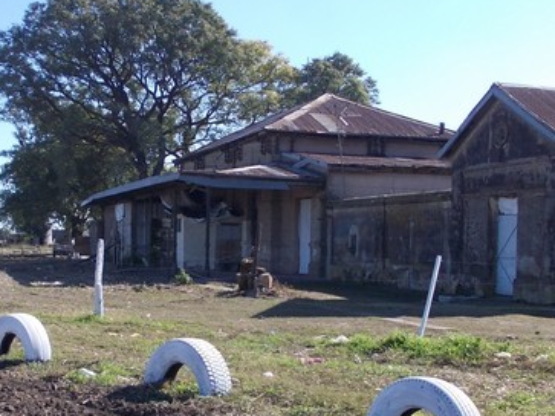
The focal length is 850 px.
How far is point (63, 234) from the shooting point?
66.7 m

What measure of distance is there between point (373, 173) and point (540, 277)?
35.3 ft

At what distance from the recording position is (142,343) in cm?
1116

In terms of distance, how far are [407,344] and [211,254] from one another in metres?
20.4

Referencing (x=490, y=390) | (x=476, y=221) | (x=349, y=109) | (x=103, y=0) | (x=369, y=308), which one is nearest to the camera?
(x=490, y=390)

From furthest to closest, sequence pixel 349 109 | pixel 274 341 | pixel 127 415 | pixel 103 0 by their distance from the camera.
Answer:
pixel 103 0, pixel 349 109, pixel 274 341, pixel 127 415

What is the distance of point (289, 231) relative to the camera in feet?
97.9

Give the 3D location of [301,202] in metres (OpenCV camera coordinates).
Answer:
(0.83, -0.17, 29.54)

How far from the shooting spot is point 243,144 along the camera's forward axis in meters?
34.2

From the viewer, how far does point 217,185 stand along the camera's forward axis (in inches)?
1034

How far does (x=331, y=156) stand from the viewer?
3231cm

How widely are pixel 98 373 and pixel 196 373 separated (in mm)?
1569

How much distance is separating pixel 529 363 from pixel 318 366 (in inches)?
93.5

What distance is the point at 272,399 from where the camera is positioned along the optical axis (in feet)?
24.1

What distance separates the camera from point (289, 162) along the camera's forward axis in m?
30.7

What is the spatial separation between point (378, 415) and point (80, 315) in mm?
9032

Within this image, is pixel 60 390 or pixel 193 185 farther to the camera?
pixel 193 185

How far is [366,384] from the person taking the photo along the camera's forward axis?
819cm

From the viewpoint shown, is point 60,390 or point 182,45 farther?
point 182,45

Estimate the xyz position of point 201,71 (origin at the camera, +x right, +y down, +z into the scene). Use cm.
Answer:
(-403, -714, 4484)

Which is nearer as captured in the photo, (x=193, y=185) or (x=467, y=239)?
(x=467, y=239)

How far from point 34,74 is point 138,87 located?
17.9ft

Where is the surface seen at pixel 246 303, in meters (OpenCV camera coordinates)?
(-0.69, 2.14, 18.88)
